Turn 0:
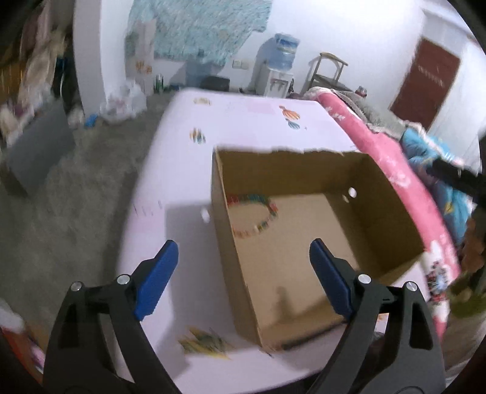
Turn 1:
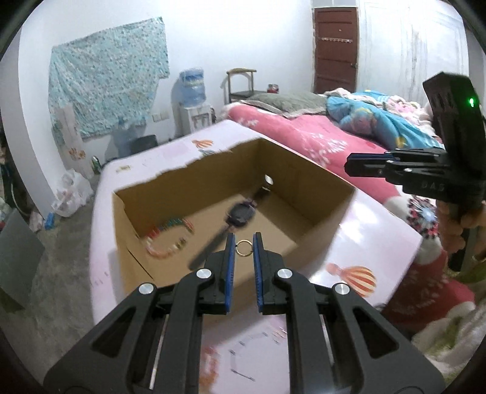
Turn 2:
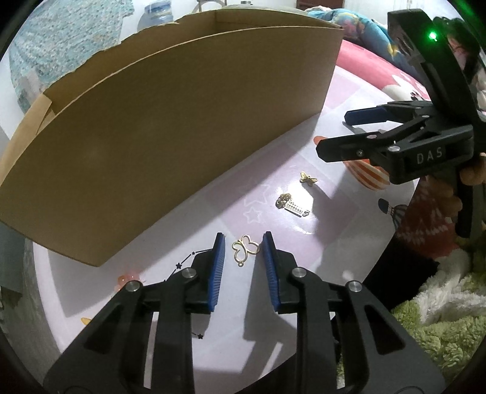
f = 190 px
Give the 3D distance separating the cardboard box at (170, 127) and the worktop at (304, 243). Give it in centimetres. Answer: 11.4
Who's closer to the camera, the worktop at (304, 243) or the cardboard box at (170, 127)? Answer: cardboard box
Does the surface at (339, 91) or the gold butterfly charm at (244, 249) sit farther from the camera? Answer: surface at (339, 91)
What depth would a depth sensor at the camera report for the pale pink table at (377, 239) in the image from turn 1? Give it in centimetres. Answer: 27.5
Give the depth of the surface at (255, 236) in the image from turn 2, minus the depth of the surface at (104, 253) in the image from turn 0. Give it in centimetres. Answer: -46.3
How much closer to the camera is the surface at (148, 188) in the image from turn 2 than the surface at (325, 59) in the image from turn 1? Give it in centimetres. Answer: 208.9
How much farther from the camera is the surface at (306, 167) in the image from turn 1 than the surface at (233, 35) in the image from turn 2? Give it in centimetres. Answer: 22.3
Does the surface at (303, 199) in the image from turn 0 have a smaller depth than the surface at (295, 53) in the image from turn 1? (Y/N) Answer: Y.
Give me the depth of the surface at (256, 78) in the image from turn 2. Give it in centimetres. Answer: 9.9
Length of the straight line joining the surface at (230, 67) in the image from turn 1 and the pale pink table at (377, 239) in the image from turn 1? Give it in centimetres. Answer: 223.3
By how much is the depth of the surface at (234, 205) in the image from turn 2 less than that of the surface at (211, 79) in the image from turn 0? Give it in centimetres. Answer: 131.8
